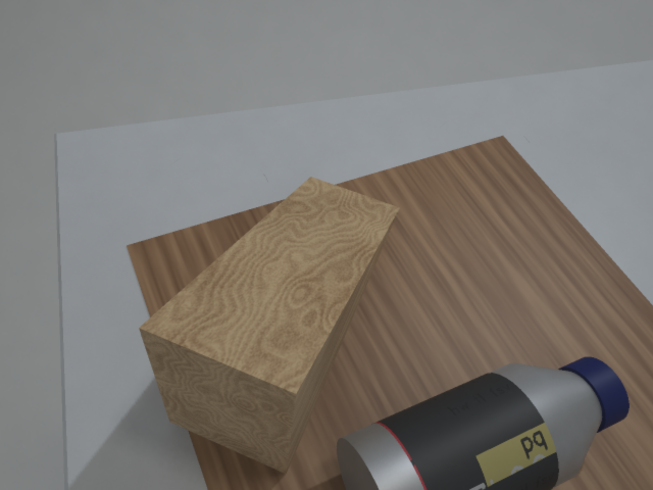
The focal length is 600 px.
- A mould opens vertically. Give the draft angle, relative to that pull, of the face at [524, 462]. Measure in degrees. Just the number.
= 55
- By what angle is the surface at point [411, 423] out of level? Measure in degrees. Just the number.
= 37
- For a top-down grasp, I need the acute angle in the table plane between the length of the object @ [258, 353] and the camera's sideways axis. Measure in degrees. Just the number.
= 68
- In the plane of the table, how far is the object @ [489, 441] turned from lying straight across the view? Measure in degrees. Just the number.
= 25
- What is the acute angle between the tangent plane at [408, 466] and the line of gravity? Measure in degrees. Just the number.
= 88
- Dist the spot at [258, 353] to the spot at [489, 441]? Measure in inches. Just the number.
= 3.7
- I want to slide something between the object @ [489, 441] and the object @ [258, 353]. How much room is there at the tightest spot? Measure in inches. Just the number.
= 0.6
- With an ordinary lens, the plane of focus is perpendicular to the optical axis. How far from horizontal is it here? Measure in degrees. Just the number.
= 37
